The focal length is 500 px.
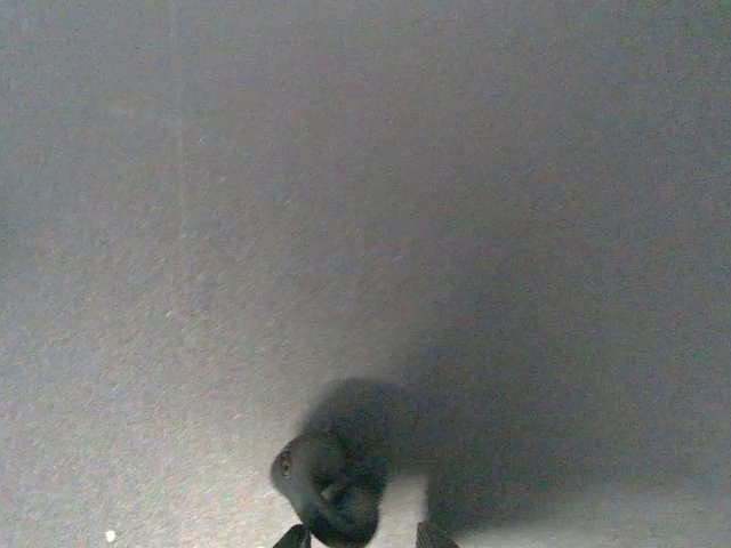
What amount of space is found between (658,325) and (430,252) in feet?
0.163

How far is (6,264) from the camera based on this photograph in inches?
5.06

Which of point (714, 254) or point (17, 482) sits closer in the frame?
point (714, 254)

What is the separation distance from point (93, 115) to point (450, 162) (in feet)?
0.302

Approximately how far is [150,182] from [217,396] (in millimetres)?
56

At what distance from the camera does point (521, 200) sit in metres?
0.109

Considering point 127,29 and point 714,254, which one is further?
point 127,29

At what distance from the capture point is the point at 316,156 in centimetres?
11.6

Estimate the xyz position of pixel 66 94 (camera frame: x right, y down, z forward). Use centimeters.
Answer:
(-7.8, -4.7, 12.6)

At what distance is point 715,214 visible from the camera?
4.06 inches

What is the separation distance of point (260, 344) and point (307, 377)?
14 mm

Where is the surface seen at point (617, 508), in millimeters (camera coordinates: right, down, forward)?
(53, 50, 105)

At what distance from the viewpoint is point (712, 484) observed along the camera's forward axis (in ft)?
0.336

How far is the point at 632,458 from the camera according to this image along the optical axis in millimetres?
105

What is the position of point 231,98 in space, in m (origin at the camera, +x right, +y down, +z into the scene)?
(-0.033, -0.043, 0.120)

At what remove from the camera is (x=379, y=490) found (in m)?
0.112

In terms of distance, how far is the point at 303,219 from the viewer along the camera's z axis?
0.116 metres

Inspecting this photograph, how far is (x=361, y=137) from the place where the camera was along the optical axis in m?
0.115

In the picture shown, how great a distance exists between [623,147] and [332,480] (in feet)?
0.316

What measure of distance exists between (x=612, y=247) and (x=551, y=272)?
14 mm
